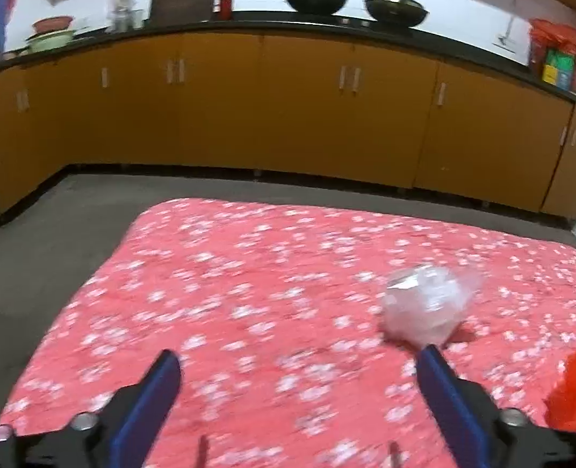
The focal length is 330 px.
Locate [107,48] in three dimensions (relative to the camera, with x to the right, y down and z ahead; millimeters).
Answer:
(-865, -907, 1239)

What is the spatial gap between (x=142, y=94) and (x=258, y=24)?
61.8cm

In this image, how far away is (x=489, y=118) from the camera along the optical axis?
1252mm

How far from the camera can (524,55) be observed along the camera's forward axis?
57.30 inches

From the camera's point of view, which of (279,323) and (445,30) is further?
(445,30)

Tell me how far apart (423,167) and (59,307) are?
156.4cm

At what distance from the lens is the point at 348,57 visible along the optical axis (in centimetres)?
122.0

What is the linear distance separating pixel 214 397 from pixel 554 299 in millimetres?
302

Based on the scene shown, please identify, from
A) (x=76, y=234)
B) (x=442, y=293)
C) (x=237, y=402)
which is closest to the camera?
(x=237, y=402)

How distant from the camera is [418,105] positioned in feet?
4.215

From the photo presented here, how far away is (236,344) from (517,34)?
7.518 feet

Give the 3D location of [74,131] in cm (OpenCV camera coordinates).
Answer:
(-115.6, -58.0, 147.3)

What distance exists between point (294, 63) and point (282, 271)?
4.103ft

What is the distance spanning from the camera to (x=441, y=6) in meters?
1.424

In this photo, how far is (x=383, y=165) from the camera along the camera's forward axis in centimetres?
146.0

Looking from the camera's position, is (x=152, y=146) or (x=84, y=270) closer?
(x=84, y=270)

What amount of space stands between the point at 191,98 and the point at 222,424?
147.1 centimetres

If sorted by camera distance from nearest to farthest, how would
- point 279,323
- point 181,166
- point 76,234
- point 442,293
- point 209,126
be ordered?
1. point 442,293
2. point 279,323
3. point 76,234
4. point 209,126
5. point 181,166

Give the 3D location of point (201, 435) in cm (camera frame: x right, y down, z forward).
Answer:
(-4.4, 9.8, 13.8)

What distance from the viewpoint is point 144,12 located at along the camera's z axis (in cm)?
154.4

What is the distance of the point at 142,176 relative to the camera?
1610mm

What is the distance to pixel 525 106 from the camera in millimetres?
1179

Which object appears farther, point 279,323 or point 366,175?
point 366,175
